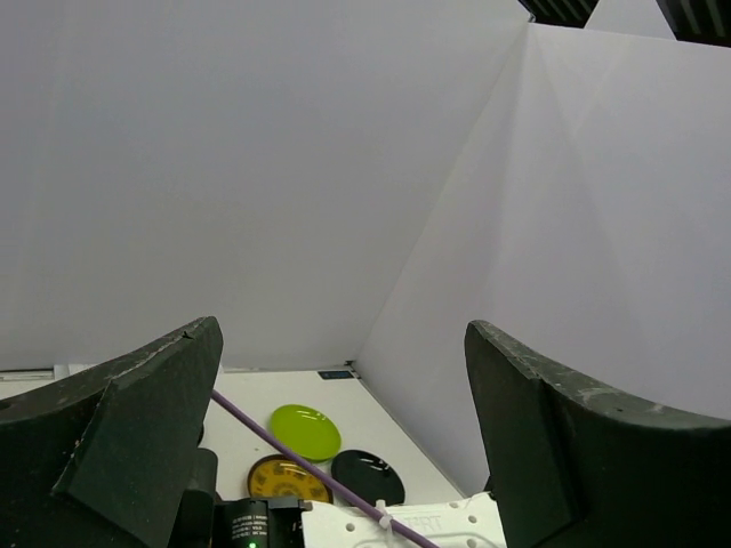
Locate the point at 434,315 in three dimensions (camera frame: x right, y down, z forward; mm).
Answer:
(191, 92, 1105)

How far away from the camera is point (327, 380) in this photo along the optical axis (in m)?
1.12

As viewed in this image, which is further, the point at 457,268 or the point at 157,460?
the point at 457,268

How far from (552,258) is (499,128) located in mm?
330

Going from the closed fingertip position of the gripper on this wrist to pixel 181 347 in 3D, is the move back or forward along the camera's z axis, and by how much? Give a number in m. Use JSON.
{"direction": "back", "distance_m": 0.031}

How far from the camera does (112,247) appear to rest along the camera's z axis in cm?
75.1

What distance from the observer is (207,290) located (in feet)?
2.95

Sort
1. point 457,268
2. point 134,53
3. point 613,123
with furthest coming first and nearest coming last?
point 457,268 > point 613,123 > point 134,53

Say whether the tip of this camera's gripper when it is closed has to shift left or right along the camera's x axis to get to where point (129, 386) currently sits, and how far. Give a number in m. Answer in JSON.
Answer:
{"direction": "left", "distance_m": 0.042}

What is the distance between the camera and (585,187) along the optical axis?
33.96 inches

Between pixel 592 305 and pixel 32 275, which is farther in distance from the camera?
pixel 592 305

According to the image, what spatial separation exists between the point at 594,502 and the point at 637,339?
2.768 ft

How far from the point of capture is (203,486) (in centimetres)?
27.6

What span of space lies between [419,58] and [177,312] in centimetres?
70.0

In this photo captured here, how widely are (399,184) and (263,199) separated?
335 millimetres

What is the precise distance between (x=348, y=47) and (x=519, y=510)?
842 mm

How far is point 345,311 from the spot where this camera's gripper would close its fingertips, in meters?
1.02

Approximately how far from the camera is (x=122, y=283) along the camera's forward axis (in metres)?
0.79

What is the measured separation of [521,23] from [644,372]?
78.1cm

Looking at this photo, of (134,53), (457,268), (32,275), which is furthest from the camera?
(457,268)

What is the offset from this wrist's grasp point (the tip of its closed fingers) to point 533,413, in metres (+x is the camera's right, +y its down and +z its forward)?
(0.041, 0.011, -0.059)

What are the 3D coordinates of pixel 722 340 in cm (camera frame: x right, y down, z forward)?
(56.8, 9.7, 68.9)

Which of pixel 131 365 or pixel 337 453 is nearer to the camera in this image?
pixel 131 365

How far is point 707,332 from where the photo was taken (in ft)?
2.31

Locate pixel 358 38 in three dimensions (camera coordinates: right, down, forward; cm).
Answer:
(0.2, -43.0, 79.8)

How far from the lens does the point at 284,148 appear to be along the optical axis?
2.736 ft

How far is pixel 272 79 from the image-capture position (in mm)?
754
